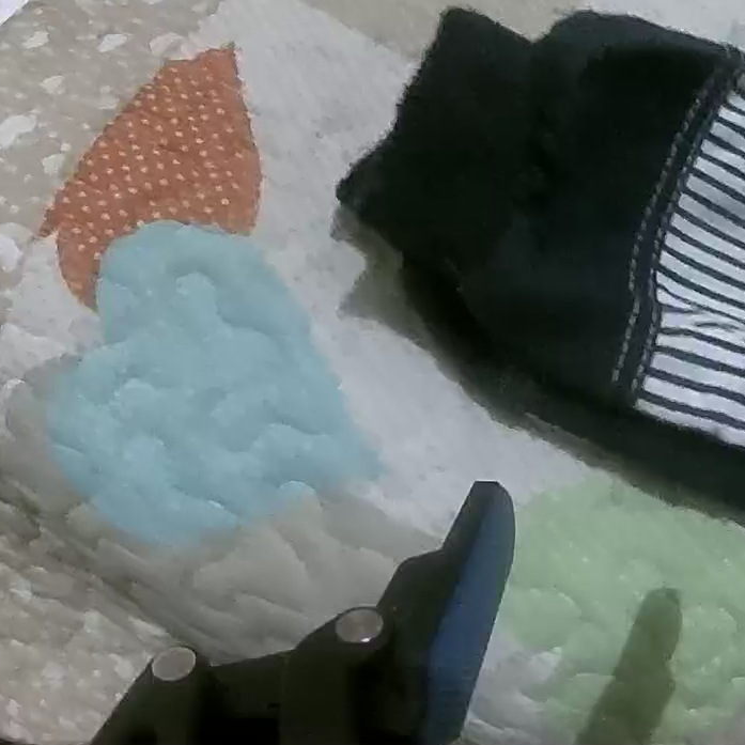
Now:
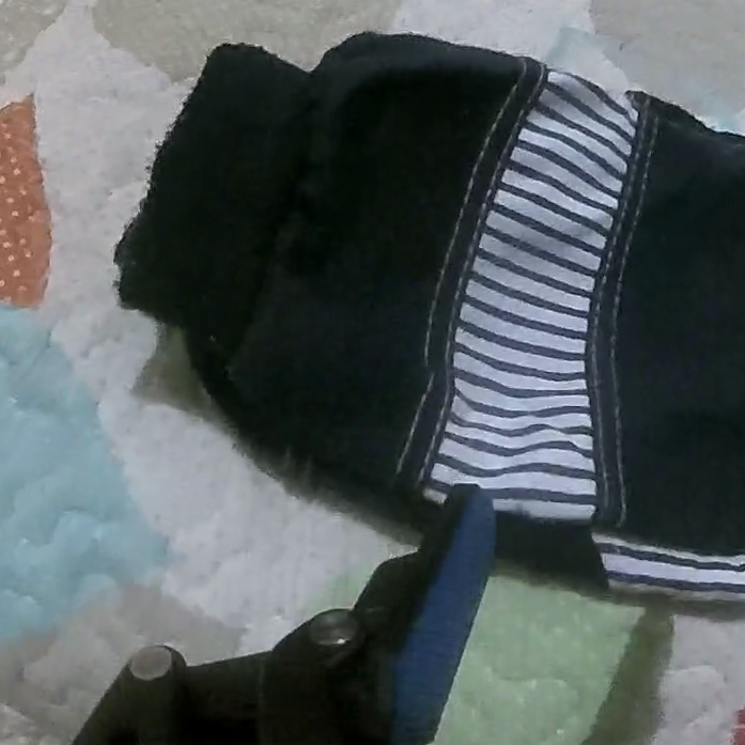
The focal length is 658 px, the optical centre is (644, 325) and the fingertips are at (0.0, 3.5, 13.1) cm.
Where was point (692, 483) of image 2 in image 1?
out of view
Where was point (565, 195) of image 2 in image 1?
out of view
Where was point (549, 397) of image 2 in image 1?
[740, 343]
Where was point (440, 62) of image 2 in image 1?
[656, 42]
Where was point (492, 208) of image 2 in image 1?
[691, 173]
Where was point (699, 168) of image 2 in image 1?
out of view
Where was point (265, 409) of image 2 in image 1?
[498, 334]
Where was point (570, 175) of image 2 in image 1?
out of view
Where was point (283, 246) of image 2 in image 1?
[521, 189]
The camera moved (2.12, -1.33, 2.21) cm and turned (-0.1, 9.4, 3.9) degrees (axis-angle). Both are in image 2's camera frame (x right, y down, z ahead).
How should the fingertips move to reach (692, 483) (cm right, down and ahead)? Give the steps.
In image 1: out of view, so can't triangulate
Estimated depth ≈ 17.3 cm
Right of the camera = (x − centre x) × depth ÷ focal length = (692 − 644) × 17.3 ÷ 658 = 1.3 cm
Down from the camera = (y − centre y) × depth ÷ focal length = (483 − 325) × 17.3 ÷ 658 = 4.2 cm
From the fingertips = (right, down, depth) − fingertips = (1.3, 4.2, 17.3) − (0.0, 3.5, 13.1) = (1.3, 0.7, 4.2) cm
Between the fingers? no
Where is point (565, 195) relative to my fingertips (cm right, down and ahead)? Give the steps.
In image 1: out of view, so can't triangulate
Estimated depth ≈ 17.8 cm
Right of the camera = (x − centre x) × depth ÷ focal length = (565 − 644) × 17.8 ÷ 658 = -2.1 cm
Down from the camera = (y − centre y) × depth ÷ focal length = (195 − 325) × 17.8 ÷ 658 = -3.5 cm
From the fingertips = (right, down, depth) − fingertips = (-2.1, -3.5, 17.8) − (0.0, 3.5, 13.1) = (-2.1, -7.0, 4.7) cm
Between the fingers? no
